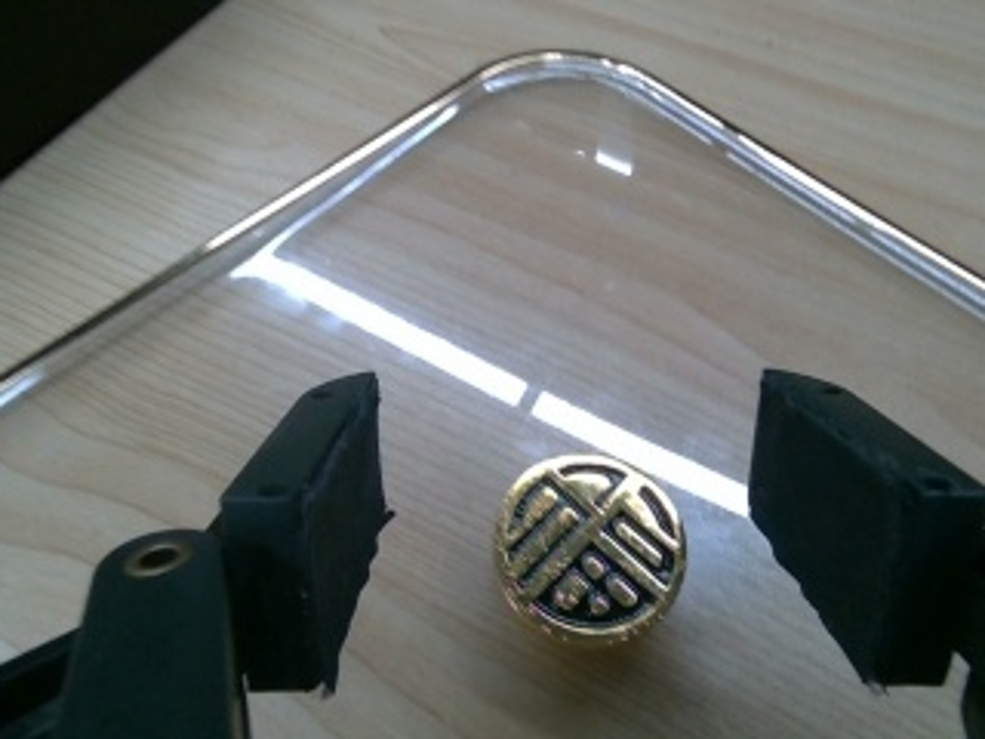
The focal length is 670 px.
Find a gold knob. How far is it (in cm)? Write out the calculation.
Pixel: (589, 552)
Endpoints: (497, 551), (684, 551)
Apparent size = 684 - 497 = 187 px
Physical size ≈ 3.2 cm
Depth = focal length × physical size / apparent size = 670 × 3.2 / 187 = 11.5 cm
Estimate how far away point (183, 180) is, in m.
0.20
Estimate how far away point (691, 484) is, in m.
0.15
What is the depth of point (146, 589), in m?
0.06
